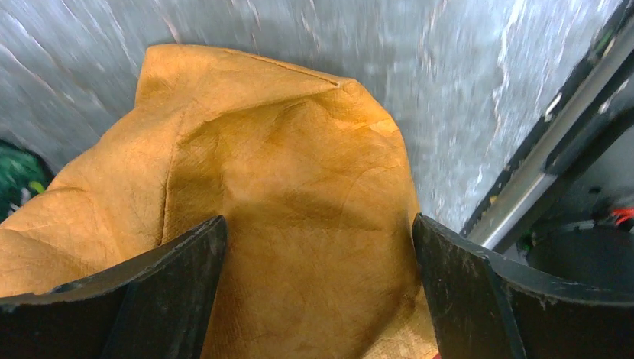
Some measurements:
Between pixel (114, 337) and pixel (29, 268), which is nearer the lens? pixel (114, 337)
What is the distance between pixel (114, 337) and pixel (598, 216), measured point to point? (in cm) 24.8 cm
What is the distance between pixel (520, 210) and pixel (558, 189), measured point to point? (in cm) 2.8 cm
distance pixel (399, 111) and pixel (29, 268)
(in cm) 18.7 cm
